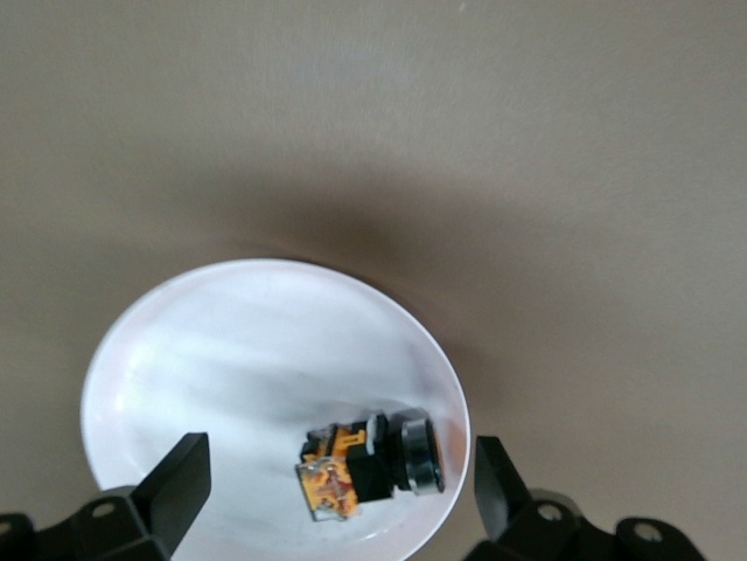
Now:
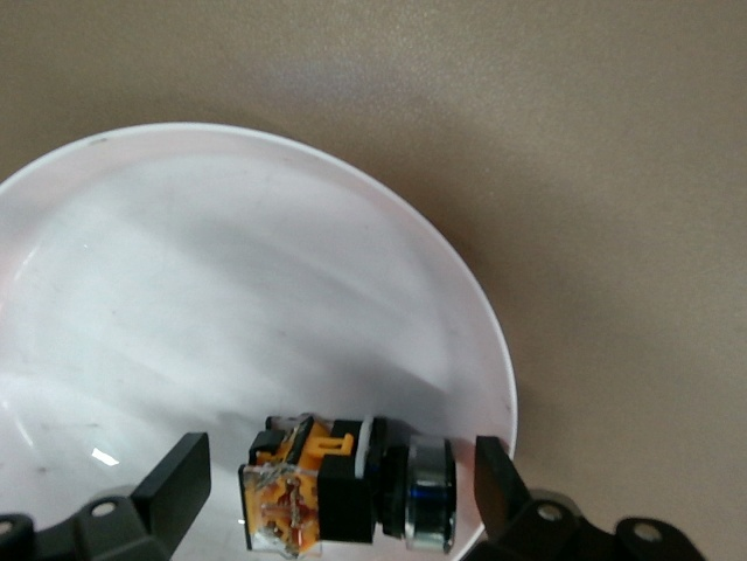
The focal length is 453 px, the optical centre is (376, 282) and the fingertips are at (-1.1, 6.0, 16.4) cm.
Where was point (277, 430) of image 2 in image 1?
[314, 439]
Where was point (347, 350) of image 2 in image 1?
[347, 375]
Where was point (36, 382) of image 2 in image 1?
[149, 445]
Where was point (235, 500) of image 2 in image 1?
[297, 492]
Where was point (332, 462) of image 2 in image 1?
[353, 450]
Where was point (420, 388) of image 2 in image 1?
[401, 389]
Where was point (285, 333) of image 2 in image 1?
[303, 373]
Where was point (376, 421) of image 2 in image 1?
[378, 417]
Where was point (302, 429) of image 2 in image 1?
[331, 434]
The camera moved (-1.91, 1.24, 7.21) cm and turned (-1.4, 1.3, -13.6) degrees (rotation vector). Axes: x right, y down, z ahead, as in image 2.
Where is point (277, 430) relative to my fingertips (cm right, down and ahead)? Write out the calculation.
Match in image 1: (314, 439)
Lens distortion: small
Corrected for the turn = (314, 439) rotated by (1.4, -1.3, 13.6) degrees = (270, 407)
Disparity in y = 407 - 430 = -23 px
Pixels from centre = 407 - 282 = 125 px
Depth = (focal length · move down - pixels from centre · move ahead) / disparity = (453 · 1.24 - 125 · 7.21) / (-23) = (561.72 - 901.25) / (-23) = -339.53 / (-23) = 14.8 cm
Right of the camera = (x - centre x) · depth / focal length = (277 - 376) · 14.8 / 453 = -3.2 cm
Down from the camera = (y - centre y) · depth / focal length = (430 - 282) · 14.8 / 453 = 4.8 cm
Offset = (right, down, depth) - fingertips = (-3.2, 4.8, 14.8) - (-1.1, 6.0, 16.4) = (-2.1, -1.2, -1.6) cm
Between the fingers? maybe
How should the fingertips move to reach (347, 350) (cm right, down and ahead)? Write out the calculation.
Match in image 1: (347, 375)
Lens distortion: small
Corrected for the turn = (347, 375) rotated by (1.4, -1.3, 13.6) degrees = (317, 353)
Disparity in x = 317 - 347 = -30 px
Pixels from centre = 317 - 376 = -59 px
Depth = (focal length · move right - pixels from centre · move ahead) / disparity = (453 · (-1.91) - (-59) · 7.21) / (-30) = (-865.23 - (-425.39)) / (-30) = -439.84 / (-30) = 14.7 cm
Right of the camera = (x - centre x) · depth / focal length = (347 - 376) · 14.7 / 453 = -0.9 cm
Down from the camera = (y - centre y) · depth / focal length = (350 - 282) · 14.7 / 453 = 2.2 cm
Offset = (right, down, depth) - fingertips = (-0.9, 2.2, 14.7) - (-1.1, 6.0, 16.4) = (0.2, -3.8, -1.7) cm
Between the fingers? no
